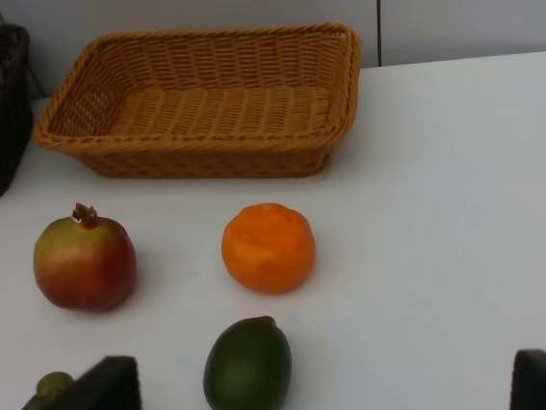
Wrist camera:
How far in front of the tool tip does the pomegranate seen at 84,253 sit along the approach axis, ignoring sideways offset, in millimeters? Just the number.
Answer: 288
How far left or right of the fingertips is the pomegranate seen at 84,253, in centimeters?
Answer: 16.5 left
